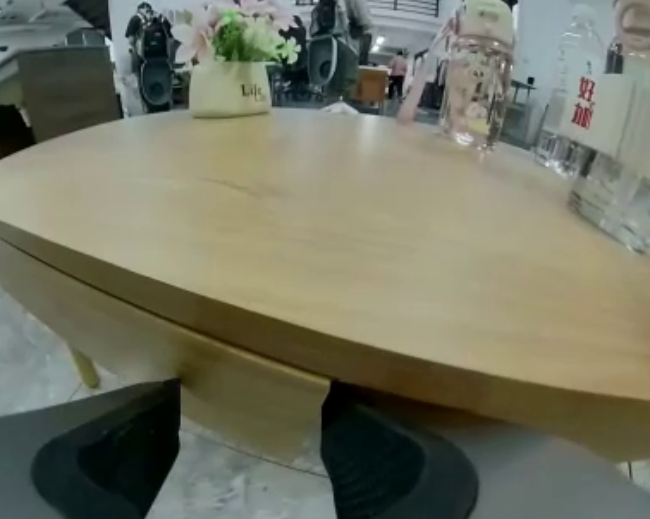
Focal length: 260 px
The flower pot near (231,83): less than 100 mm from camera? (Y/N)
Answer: N
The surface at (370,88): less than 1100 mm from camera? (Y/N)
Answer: N
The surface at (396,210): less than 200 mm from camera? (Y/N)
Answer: Y
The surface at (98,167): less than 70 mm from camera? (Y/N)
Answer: N
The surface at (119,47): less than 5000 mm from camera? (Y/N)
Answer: Y
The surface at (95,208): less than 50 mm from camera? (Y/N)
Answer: N
